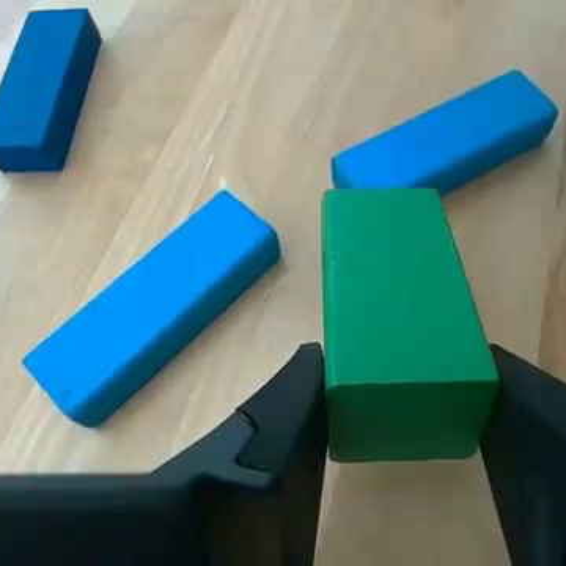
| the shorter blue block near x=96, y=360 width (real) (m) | 0.03 |
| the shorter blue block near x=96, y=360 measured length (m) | 0.07 |
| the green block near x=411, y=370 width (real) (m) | 0.03 |
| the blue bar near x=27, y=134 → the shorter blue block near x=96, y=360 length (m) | 0.09 |
